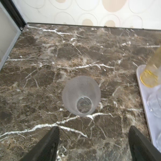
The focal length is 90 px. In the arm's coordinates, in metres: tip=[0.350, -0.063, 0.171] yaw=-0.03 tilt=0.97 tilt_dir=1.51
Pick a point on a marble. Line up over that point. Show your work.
Marble: at (49, 62)
Going straight down, the gripper lands at: (90, 133)
Offset right in the picture: about -0.150 m
Offset up in the picture: about 0.213 m
Picture right, in the arm's axes = (cos(yaw), sin(yaw)) = (cos(-0.03), sin(-0.03)) = (1.000, -0.030)
Picture up, in the arm's axes = (-sin(yaw), cos(yaw)) = (0.030, 1.000)
Move = offset right * picture right + offset up * picture up = -0.150 * (1.000, -0.030) + 0.213 * (0.030, 1.000) = (-0.144, 0.217) m
New position = tip + move = (0.350, -0.063) + (-0.144, 0.217) = (0.206, 0.154) m
Distance to move = sqrt((-0.144)^2 + 0.217^2) = 0.260 m
Lined up before the move (within 0.02 m)? 0.260 >= 0.02, so no
